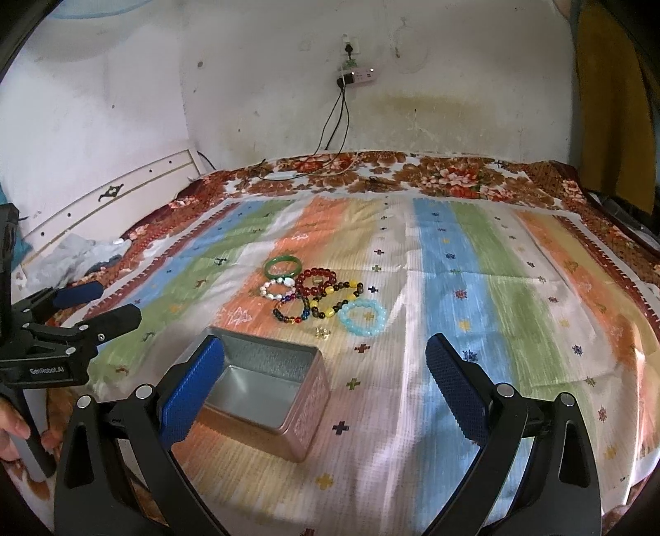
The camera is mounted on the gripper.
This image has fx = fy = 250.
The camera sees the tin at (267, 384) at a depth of 266 mm.
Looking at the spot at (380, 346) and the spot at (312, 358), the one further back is the spot at (380, 346).
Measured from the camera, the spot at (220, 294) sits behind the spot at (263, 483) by 263 mm.
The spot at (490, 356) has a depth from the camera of 258 mm.
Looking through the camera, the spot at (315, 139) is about 1084 mm away.
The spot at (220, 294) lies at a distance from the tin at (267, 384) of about 218 mm.
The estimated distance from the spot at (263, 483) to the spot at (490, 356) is 289 mm.
